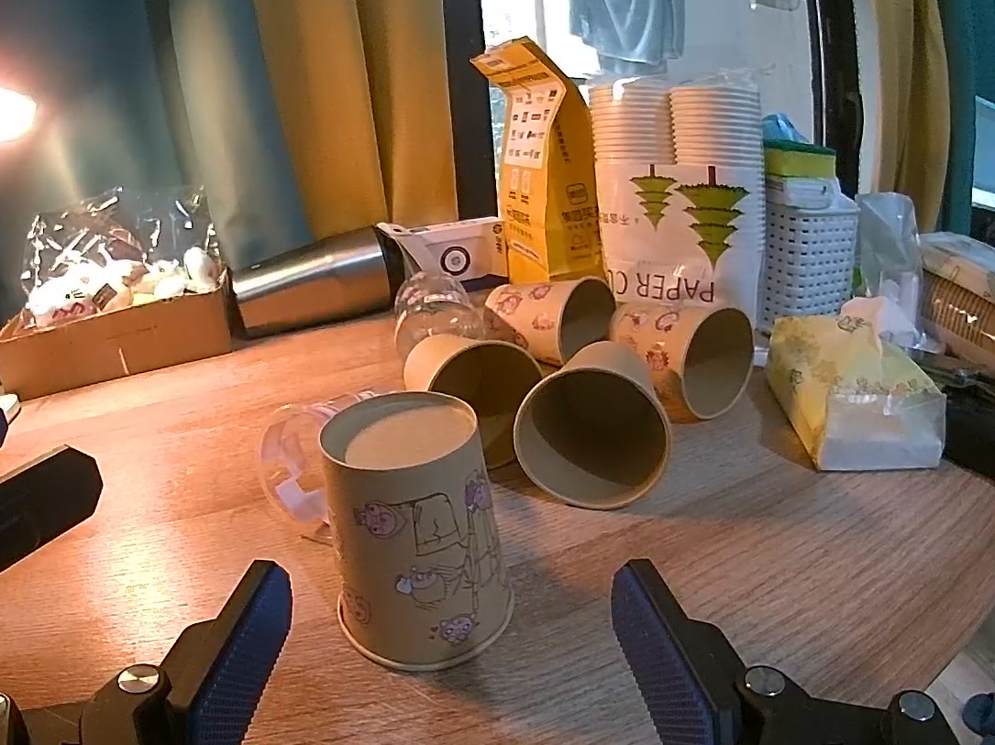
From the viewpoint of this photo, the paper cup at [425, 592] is 0.181 meters away.
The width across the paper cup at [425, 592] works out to 0.055 meters.
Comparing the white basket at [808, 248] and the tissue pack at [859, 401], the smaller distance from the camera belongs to the tissue pack.
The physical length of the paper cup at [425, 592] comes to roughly 0.103 meters.
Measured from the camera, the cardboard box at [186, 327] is 0.487 meters away.
